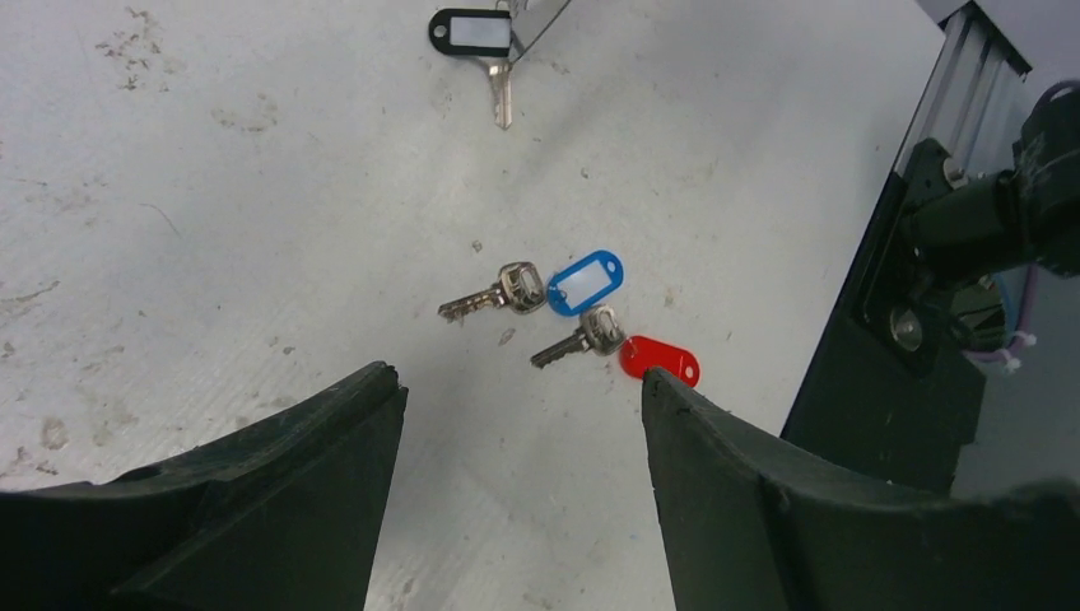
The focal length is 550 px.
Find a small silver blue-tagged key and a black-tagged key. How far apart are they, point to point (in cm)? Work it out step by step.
Small silver blue-tagged key: at (586, 280), depth ≈ 27.6 cm
Black-tagged key: at (474, 31), depth ≈ 26.7 cm
Offset in the image plane ≈ 13.3 cm
Depth offset = 27.6 - 26.7 = 0.9 cm
Straight-line distance = √(offset in the image plane² + depth offset²) = √(13.3² + 0.9²) = 13.3 cm
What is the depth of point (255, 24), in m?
0.24
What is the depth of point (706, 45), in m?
0.36
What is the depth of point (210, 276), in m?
0.21
